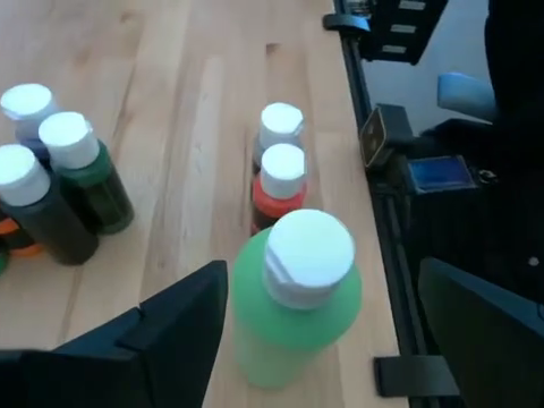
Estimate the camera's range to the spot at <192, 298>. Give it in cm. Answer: 7.9 centimeters
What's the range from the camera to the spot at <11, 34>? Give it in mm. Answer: 404 millimeters
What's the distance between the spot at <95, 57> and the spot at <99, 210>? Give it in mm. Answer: 225 millimeters
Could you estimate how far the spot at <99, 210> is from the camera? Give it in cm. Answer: 25.6 centimeters
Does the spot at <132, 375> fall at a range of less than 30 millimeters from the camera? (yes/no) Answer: no
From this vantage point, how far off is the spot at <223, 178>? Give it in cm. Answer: 32.6 centimeters
